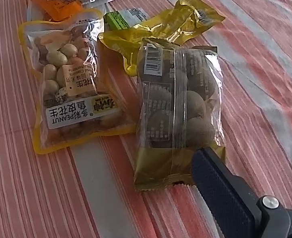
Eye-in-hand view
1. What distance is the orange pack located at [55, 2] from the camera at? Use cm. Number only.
27.3
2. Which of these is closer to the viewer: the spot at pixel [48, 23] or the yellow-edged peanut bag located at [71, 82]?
yellow-edged peanut bag located at [71, 82]
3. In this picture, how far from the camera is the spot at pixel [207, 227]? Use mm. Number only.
187
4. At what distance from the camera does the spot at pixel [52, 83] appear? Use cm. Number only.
20.6
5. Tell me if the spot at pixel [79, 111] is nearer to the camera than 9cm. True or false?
False.
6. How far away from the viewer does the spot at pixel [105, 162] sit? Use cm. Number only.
20.4
